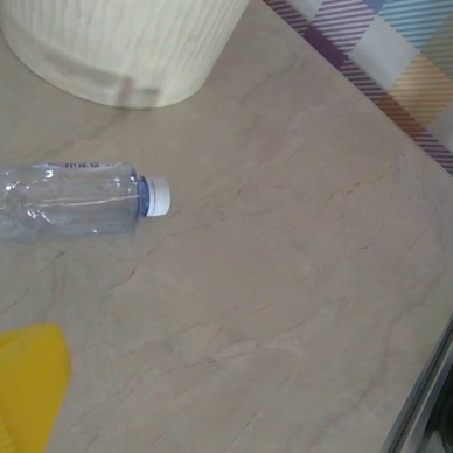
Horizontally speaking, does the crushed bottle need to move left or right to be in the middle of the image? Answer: right
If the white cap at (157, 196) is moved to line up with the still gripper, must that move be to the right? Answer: yep
